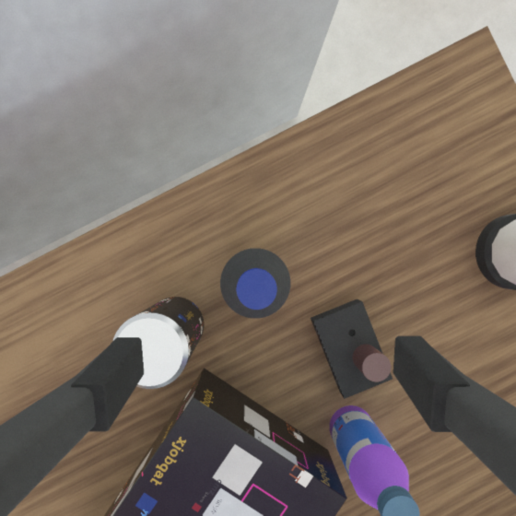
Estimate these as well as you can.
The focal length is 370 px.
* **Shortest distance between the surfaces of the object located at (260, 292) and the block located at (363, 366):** 5 cm
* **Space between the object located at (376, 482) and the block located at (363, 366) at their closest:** 2 cm
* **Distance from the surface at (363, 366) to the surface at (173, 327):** 20 cm
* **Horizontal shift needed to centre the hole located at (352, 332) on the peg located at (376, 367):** 3 cm
